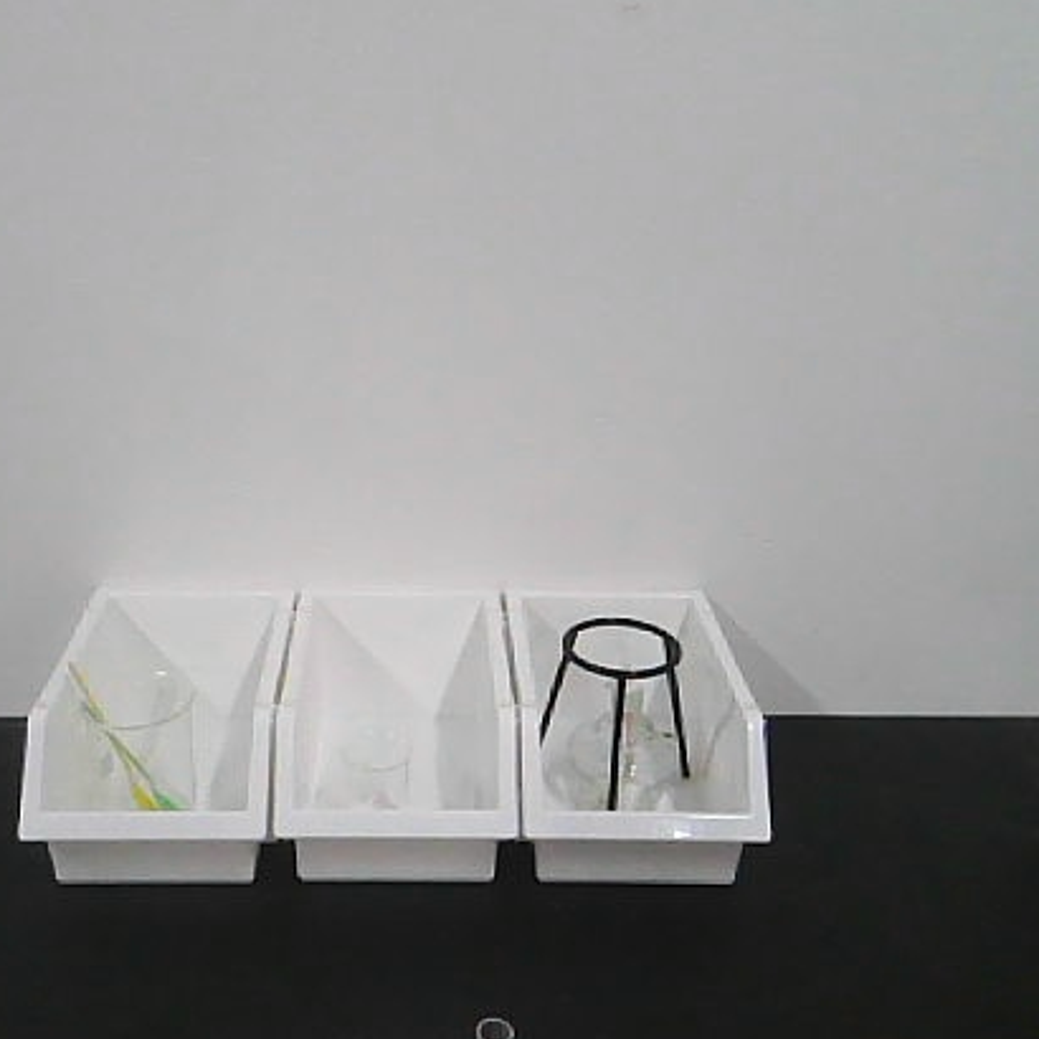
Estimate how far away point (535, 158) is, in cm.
83.8
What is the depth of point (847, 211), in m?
0.856
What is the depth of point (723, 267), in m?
0.868
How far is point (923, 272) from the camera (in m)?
0.876
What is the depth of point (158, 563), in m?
0.958
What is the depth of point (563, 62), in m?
0.815
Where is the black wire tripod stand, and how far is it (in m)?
(660, 670), 0.970 m
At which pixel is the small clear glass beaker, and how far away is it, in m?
(378, 761), 0.931 m
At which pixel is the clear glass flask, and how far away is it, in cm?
(650, 748), 90.0 cm
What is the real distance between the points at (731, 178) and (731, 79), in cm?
6.2
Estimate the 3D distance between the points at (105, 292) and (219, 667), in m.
0.296
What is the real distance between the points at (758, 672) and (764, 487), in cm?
15.4
